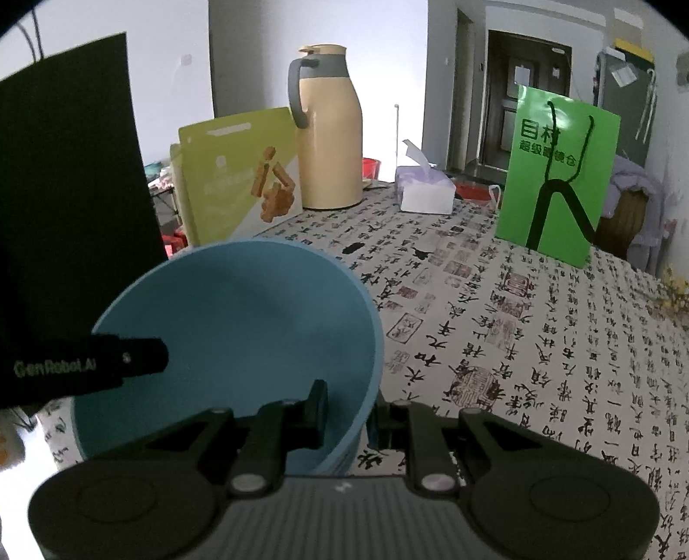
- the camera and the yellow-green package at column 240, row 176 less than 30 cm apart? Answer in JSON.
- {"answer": false}
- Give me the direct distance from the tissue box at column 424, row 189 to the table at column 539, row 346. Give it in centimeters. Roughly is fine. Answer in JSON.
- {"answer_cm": 37}
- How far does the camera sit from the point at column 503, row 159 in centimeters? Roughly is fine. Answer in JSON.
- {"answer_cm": 417}
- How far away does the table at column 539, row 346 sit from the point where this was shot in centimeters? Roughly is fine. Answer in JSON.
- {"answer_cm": 31}
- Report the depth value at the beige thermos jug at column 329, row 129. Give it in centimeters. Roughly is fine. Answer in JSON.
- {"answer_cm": 53}
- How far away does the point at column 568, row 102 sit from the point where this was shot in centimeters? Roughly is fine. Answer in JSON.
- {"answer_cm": 35}
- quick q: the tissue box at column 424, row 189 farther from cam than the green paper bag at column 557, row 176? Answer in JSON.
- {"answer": true}
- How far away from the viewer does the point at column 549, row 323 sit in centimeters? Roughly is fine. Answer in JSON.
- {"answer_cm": 34}
